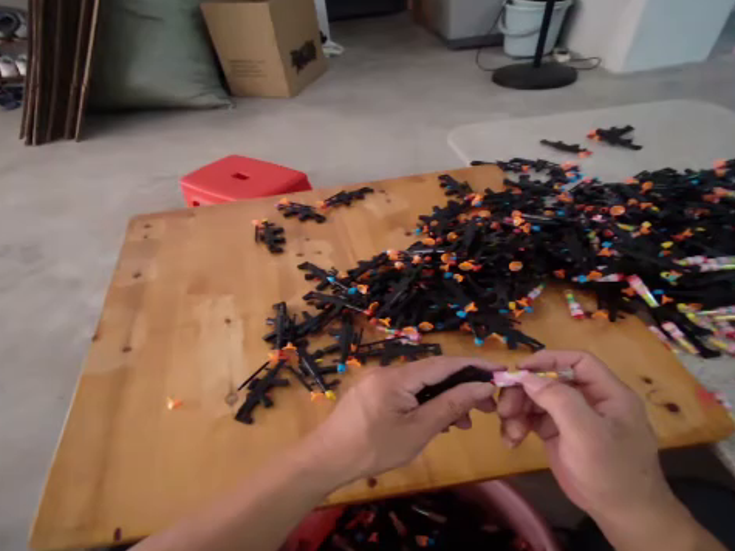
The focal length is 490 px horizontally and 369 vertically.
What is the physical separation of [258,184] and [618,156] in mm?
798

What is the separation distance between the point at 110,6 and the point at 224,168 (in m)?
2.028

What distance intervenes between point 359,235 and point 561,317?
1.112 feet

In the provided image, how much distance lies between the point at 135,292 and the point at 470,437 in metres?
0.531

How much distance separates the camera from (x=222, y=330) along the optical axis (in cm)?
63.7

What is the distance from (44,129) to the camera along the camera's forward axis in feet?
8.077

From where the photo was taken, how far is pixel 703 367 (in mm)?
550

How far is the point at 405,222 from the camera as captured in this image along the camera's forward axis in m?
0.790

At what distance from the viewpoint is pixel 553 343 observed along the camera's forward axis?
1.914ft

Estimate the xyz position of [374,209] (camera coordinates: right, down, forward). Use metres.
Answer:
(0.011, -0.148, 0.835)

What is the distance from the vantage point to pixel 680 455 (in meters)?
0.469

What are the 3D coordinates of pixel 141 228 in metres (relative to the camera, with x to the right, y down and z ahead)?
(-0.397, -0.110, 0.861)

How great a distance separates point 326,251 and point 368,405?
47.2 cm

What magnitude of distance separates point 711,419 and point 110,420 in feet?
2.104

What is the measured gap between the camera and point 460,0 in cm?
304.4

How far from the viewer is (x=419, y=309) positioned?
0.602 m

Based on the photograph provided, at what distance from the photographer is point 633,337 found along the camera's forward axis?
582mm

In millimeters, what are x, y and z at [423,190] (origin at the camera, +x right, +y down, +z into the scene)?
(98, -198, 867)
